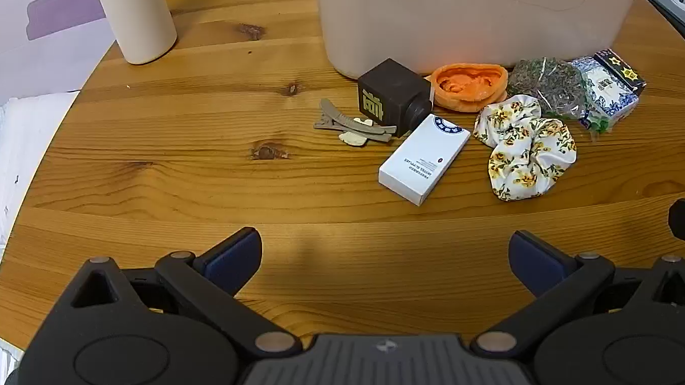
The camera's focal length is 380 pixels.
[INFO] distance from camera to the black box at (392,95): 9 inches
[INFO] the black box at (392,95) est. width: 2 inches
